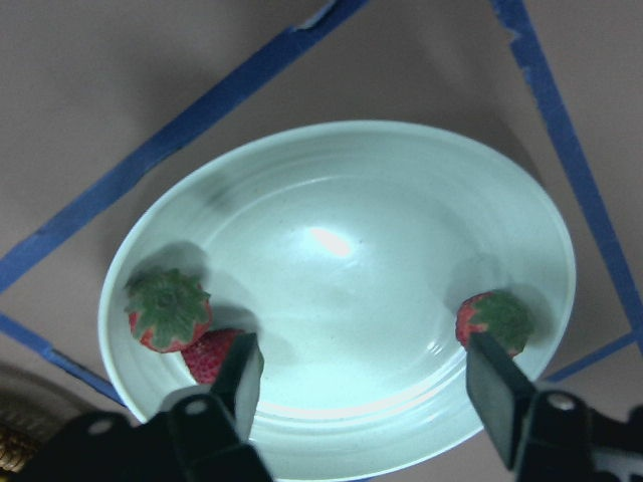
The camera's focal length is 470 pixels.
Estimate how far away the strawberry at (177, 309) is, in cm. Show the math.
Real size: about 3.1 cm
Edges: (128, 313), (210, 308)
Size in the image = sqrt((210 - 128)^2 + (313 - 308)^2) = 82 px
Depth = focal length * real size / size in the image = 470 * 3.1 / 82 = 17.8 cm
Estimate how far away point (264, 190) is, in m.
0.17
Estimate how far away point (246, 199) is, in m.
0.17
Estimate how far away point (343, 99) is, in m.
0.17
